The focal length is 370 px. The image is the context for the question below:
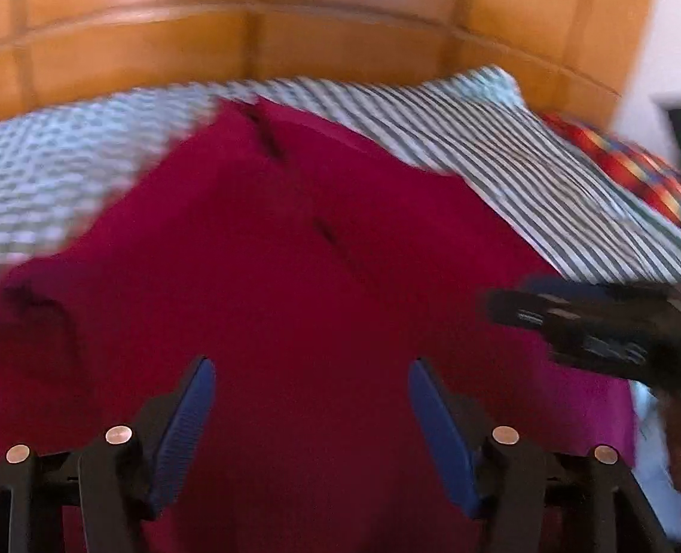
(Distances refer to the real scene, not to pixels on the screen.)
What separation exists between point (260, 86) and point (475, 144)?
12.70 inches

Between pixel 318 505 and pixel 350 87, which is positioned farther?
pixel 350 87

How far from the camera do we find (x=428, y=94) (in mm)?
622

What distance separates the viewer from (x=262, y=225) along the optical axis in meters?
0.253

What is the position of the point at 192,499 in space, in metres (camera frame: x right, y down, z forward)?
(-0.059, 0.092, 0.123)

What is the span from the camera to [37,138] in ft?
1.036

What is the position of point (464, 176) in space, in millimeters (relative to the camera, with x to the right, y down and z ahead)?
(136, -108, 375)

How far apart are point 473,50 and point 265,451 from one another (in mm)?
814

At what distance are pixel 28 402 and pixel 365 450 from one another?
0.169m

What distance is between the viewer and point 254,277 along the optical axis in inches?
8.55

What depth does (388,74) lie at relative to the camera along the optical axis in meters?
0.633

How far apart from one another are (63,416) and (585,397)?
29.8 centimetres

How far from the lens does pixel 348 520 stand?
13.0cm

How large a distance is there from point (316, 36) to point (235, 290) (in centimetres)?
53.8

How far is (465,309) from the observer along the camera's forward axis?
0.229m

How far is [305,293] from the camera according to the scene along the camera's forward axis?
0.216m

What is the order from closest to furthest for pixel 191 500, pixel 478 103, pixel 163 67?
pixel 191 500
pixel 163 67
pixel 478 103

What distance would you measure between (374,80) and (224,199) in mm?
506

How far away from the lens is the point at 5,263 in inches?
7.17

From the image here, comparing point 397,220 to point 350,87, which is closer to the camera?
point 397,220

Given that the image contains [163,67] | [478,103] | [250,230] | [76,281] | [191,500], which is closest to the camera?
[191,500]

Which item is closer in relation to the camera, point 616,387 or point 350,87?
point 616,387

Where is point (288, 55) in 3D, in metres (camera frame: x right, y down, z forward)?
(-0.083, -0.379, 0.548)
